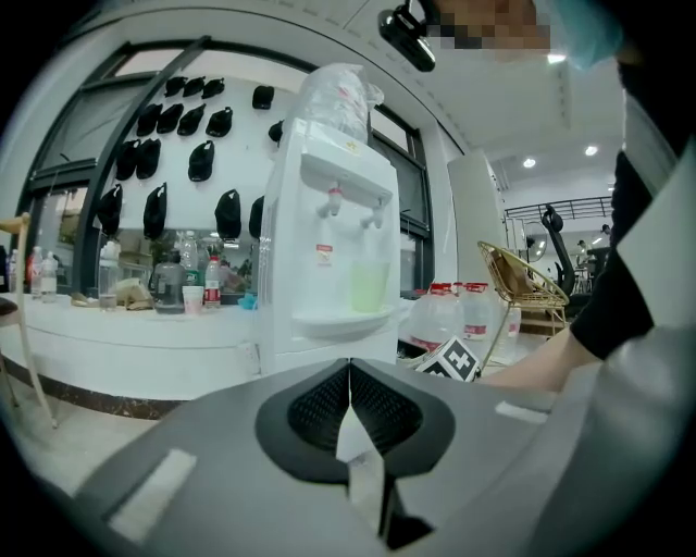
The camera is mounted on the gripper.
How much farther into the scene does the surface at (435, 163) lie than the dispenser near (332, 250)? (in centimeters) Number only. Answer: 120.7
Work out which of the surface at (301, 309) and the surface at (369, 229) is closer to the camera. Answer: surface at (301, 309)
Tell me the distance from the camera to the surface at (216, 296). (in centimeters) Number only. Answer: 57.3
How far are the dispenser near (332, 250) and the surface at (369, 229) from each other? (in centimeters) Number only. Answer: 11.6
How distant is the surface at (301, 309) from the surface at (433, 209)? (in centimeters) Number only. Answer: 183.2
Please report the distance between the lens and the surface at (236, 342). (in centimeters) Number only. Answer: 44.9
